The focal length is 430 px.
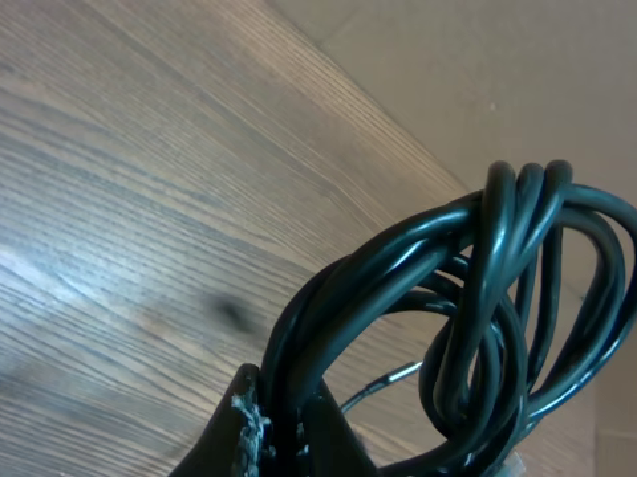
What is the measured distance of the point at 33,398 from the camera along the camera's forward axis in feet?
0.897

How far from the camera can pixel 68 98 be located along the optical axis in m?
0.327

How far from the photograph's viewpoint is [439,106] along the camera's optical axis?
0.556 metres

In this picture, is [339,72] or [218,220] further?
[339,72]

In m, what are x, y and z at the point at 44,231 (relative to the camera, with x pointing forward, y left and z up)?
(0.297, 0.198, 0.005)

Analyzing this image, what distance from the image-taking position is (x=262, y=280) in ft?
1.331

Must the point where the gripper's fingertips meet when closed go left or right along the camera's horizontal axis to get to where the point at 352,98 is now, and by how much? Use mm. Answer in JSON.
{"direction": "right", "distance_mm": 49}

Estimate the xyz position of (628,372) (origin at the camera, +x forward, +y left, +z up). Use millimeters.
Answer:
(776, -534, -233)

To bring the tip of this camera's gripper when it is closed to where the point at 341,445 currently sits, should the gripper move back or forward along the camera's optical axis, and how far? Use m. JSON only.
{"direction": "back", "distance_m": 0.033}

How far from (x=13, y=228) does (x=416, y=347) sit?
42.6 cm

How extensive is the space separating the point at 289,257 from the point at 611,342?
1.072ft

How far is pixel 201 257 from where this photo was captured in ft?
1.215

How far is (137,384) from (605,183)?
0.610 meters

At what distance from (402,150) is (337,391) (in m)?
0.325

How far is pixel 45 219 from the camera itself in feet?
0.982

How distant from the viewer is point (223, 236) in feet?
1.277

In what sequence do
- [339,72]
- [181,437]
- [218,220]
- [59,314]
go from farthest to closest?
[339,72]
[218,220]
[181,437]
[59,314]

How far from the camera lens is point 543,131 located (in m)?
0.546

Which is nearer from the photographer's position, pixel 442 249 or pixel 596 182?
pixel 442 249

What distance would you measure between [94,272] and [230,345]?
127mm

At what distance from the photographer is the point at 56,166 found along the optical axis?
0.311 metres

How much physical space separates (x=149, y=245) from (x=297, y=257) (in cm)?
15.1

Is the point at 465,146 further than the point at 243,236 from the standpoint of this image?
Yes

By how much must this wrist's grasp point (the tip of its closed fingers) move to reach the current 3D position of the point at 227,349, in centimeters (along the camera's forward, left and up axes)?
(27.4, 7.2, -6.2)

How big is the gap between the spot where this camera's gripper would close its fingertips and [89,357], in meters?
0.264

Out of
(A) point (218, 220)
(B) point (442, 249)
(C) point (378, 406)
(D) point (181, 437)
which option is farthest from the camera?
(C) point (378, 406)

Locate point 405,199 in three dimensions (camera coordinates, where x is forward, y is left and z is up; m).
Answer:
(0.568, -0.111, 0.051)
